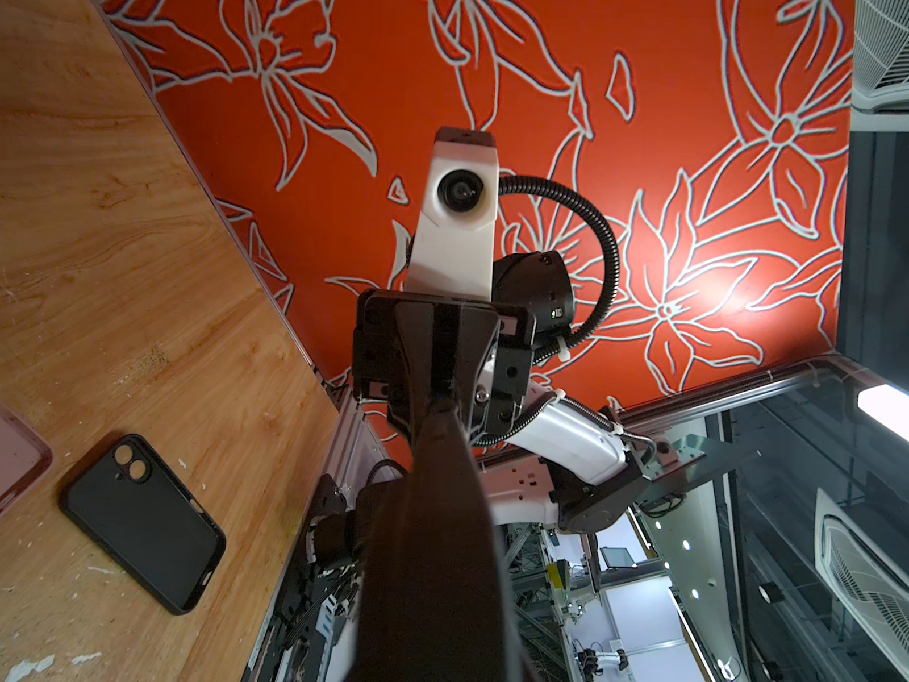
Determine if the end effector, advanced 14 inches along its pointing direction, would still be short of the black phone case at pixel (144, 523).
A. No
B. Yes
A.
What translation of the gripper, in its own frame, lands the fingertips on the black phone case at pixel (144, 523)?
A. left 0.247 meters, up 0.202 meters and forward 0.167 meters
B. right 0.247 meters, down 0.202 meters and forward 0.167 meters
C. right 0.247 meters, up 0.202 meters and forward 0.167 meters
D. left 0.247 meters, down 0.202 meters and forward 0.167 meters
D.
